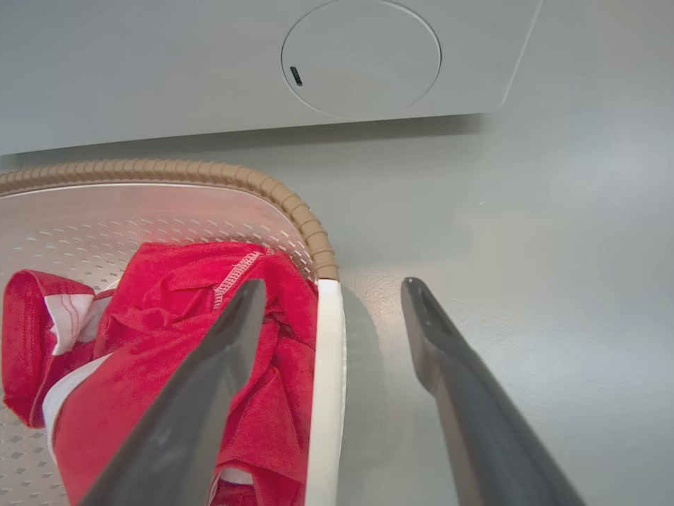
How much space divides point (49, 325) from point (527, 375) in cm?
34.0

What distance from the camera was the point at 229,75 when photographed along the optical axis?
223 millimetres

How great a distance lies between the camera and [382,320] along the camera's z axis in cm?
28.4

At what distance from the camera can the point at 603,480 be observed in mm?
223

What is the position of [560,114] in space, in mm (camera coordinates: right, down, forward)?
(208, -129, 311)

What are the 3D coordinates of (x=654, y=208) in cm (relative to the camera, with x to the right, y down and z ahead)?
(26.2, -3.7, 27.0)

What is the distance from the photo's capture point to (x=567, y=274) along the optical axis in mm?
269

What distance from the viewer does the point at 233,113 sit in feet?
0.85

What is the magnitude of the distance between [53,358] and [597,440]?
374mm

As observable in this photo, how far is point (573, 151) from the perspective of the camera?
0.30 metres

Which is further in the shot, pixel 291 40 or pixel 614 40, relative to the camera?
pixel 614 40

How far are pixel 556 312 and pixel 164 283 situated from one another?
28.7 centimetres

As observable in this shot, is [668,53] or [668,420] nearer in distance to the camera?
[668,420]

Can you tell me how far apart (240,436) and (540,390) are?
0.21 meters

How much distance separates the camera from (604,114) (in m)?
0.30

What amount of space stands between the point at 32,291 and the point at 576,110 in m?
0.46

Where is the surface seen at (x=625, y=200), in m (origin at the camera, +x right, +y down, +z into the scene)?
(0.241, -0.044, 0.277)

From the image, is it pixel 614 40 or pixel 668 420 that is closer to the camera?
pixel 668 420

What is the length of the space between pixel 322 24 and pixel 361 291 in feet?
0.64

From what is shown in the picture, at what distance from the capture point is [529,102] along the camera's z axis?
0.32m

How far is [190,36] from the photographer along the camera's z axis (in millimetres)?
196
